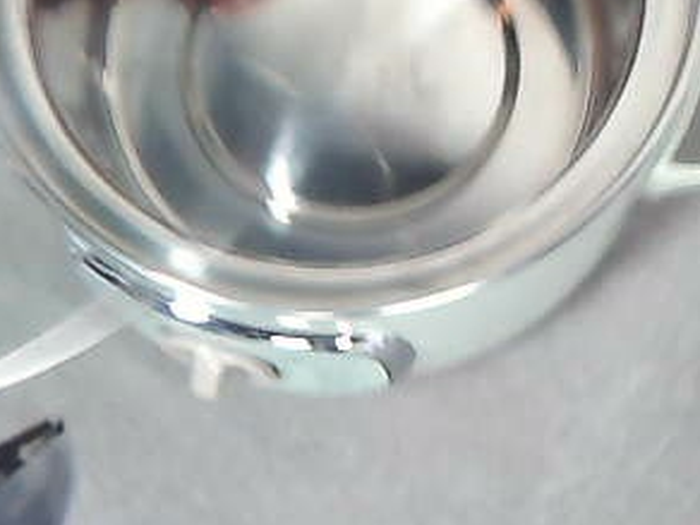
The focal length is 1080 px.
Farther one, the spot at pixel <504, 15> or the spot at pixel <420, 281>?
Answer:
The spot at pixel <504, 15>.
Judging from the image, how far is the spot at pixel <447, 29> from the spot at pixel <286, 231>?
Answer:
Approx. 109 mm.
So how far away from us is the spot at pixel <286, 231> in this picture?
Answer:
Approx. 437 mm.
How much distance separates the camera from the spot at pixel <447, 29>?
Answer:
Approx. 450 mm.
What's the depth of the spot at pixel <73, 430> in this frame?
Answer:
Approx. 451 mm.
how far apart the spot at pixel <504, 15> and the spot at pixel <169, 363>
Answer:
Approx. 201 mm.
